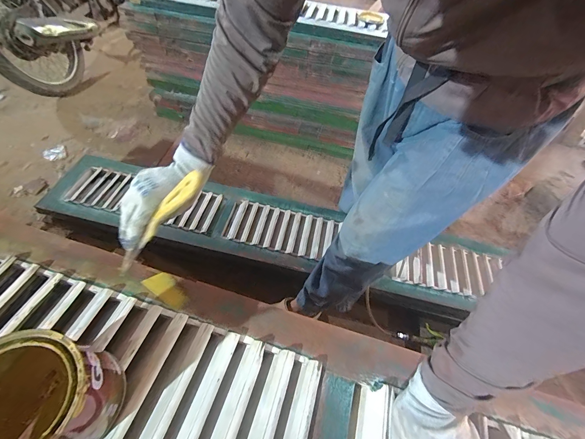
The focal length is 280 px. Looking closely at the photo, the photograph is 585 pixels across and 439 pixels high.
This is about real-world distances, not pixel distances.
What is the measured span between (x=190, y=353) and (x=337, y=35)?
1.134 meters

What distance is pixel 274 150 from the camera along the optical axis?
144.3cm

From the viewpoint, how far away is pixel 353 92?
1193 millimetres

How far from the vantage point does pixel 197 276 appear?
1.001m

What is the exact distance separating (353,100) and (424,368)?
1.141m

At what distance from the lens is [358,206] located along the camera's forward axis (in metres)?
0.633

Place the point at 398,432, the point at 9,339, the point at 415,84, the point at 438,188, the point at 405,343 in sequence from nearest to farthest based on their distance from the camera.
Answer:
the point at 9,339 → the point at 398,432 → the point at 415,84 → the point at 438,188 → the point at 405,343

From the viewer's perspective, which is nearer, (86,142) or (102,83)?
(86,142)

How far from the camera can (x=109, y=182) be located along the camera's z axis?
1031 mm

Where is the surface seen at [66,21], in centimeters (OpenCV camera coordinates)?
(-115.7, -101.6, 141.7)

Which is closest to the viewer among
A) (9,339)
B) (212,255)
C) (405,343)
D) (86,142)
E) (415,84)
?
(9,339)

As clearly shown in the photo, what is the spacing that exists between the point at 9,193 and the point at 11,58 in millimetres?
709

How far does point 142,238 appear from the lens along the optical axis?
393 mm

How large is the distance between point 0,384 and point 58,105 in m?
1.773

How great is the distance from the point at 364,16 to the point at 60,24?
1499 mm

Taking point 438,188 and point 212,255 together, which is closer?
point 438,188

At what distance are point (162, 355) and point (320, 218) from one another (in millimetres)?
724

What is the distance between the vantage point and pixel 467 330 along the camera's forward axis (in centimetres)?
28.2

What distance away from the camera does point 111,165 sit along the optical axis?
42.33 inches

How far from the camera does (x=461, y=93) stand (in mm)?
387

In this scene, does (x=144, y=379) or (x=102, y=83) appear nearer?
(x=144, y=379)

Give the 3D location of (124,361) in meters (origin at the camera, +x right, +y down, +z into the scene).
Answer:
(-0.218, 0.183, 0.358)

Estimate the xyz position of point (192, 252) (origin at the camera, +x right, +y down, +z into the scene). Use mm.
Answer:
(-363, 120, 1001)
